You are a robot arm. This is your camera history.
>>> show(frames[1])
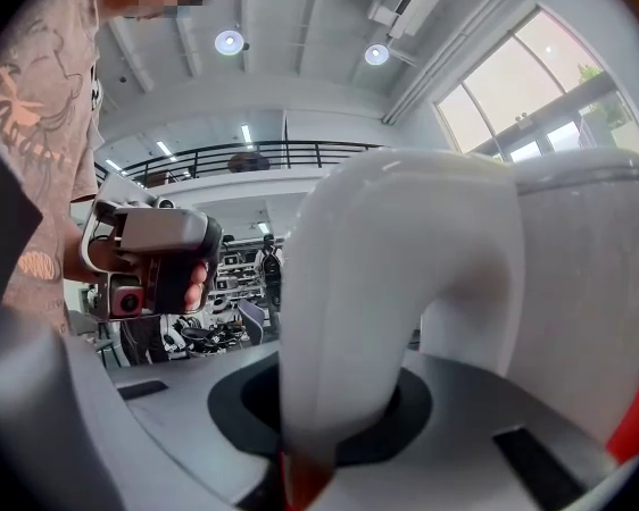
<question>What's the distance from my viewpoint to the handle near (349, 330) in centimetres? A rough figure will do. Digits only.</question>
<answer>8</answer>
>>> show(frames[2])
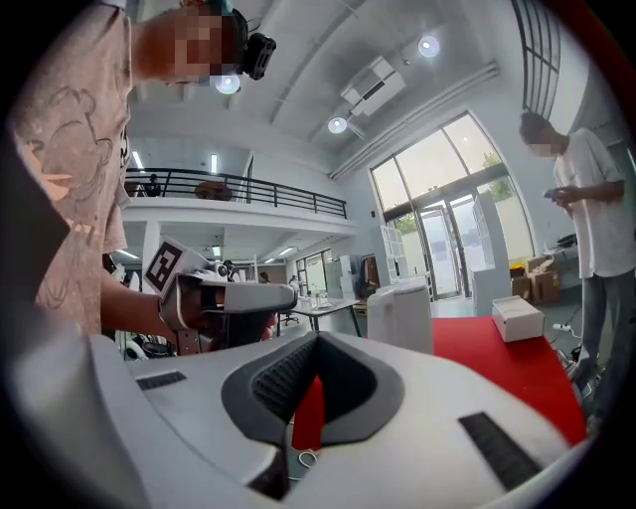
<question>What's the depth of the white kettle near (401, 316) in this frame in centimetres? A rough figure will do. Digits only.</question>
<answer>27</answer>
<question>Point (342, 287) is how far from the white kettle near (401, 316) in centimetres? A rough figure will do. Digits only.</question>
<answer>361</answer>
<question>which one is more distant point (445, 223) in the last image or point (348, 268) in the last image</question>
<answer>point (348, 268) in the last image</answer>
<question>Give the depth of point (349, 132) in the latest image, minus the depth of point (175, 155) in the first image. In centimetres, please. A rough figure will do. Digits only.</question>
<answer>127</answer>
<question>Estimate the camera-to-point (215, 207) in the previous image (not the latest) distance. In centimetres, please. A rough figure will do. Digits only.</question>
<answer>274</answer>
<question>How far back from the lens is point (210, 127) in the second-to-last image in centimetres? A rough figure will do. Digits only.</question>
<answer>340</answer>
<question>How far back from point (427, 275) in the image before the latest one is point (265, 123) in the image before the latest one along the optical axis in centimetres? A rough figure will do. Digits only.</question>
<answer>357</answer>
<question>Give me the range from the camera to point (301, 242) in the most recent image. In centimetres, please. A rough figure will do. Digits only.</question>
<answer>466</answer>
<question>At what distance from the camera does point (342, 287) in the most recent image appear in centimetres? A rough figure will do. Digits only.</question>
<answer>377</answer>
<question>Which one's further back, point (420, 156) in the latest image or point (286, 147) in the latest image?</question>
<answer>point (286, 147) in the latest image</answer>
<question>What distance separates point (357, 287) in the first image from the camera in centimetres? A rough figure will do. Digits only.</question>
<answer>8</answer>
